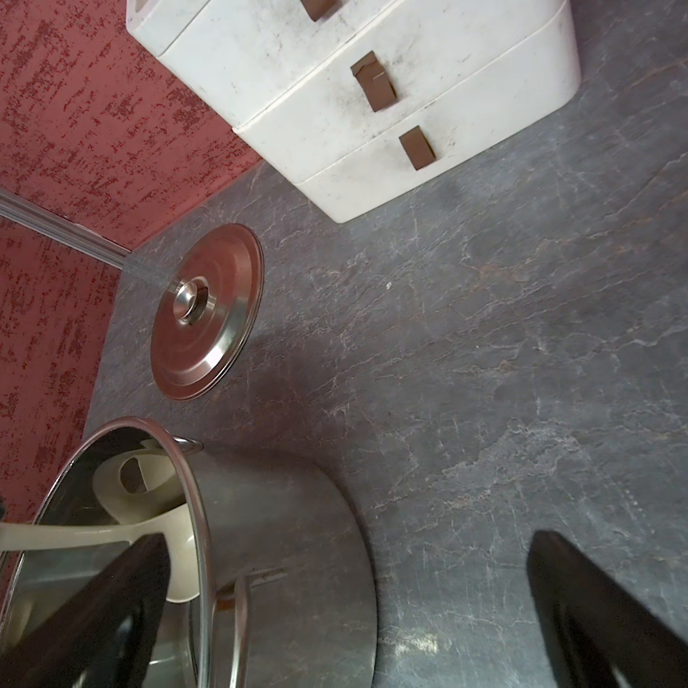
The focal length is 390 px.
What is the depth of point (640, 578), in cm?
22.1
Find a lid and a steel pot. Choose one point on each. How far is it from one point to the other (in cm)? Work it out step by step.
Lid: at (206, 316), depth ≈ 55.2 cm
Steel pot: at (278, 624), depth ≈ 21.7 cm
Difference in the image plane ≈ 23.8 cm
Depth difference = 55.2 - 21.7 = 33.5 cm
Straight-line distance = sqrt(difference in the image plane^2 + depth difference^2) = sqrt(23.8^2 + 33.5^2) = 41.1 cm
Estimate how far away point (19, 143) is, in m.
0.626
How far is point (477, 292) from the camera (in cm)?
33.2
